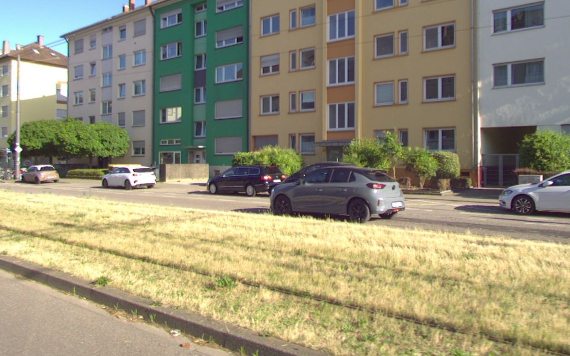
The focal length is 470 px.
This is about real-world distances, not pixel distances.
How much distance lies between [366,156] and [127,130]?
27.6 metres

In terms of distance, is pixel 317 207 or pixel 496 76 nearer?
pixel 317 207

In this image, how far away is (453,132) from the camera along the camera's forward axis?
28869 millimetres

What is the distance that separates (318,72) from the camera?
103 feet

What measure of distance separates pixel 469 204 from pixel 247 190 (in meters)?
10.00

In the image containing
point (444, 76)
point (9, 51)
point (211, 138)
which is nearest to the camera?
point (444, 76)

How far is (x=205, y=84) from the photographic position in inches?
1512

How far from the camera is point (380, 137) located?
1130 inches

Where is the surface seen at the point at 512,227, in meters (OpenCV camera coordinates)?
(5.61, 1.17, 11.78)

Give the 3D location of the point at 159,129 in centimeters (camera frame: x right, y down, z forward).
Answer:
(-1125, -427, 4216)

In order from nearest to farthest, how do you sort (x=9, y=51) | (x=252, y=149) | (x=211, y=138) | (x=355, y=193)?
1. (x=355, y=193)
2. (x=252, y=149)
3. (x=211, y=138)
4. (x=9, y=51)

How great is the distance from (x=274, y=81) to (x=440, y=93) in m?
12.2

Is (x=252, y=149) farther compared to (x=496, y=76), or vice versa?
(x=252, y=149)

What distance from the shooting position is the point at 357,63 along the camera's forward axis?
29.0 metres

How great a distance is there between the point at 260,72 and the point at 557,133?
1997 cm

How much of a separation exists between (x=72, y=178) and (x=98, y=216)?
114ft

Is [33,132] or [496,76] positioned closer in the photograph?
[496,76]

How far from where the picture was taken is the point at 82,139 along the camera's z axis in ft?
132

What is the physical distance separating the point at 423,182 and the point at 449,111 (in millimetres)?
15719

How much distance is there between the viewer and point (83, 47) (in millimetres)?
50377

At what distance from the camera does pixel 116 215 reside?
11037mm

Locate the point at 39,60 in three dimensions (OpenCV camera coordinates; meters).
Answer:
(-34.01, -15.79, 64.27)

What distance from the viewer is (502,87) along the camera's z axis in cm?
2424
